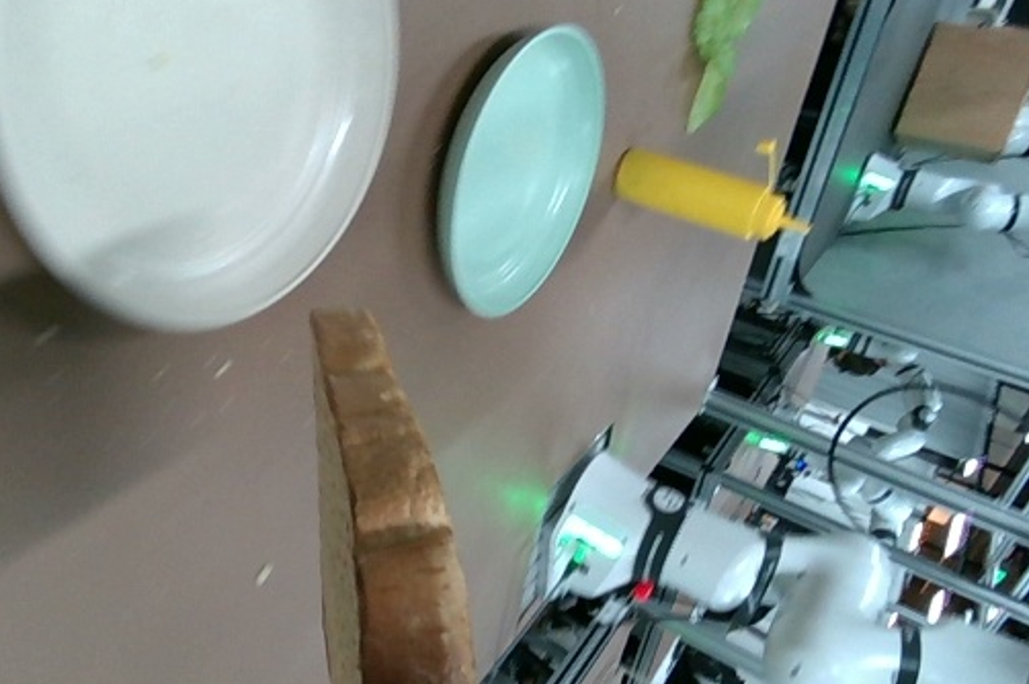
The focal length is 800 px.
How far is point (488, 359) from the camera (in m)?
0.691
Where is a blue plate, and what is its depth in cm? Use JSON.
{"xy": [527, 140], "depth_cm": 58.1}
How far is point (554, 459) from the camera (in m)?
0.966
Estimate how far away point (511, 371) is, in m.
0.743
